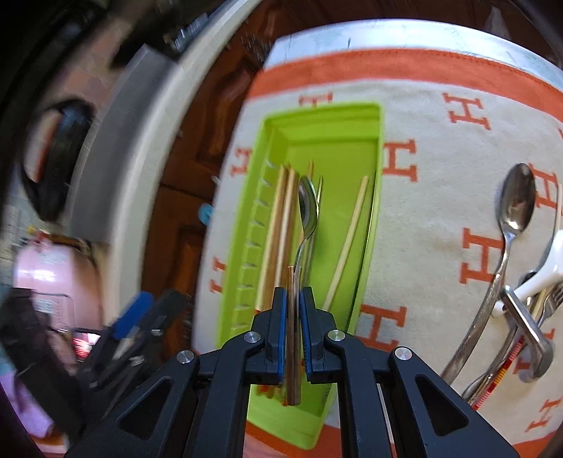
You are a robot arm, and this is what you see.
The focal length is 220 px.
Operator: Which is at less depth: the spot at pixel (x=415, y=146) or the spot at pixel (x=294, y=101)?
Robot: spot at pixel (x=415, y=146)
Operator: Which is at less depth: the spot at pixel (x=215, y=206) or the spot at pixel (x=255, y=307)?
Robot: spot at pixel (x=255, y=307)
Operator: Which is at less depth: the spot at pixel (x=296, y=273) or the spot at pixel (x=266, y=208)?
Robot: spot at pixel (x=296, y=273)
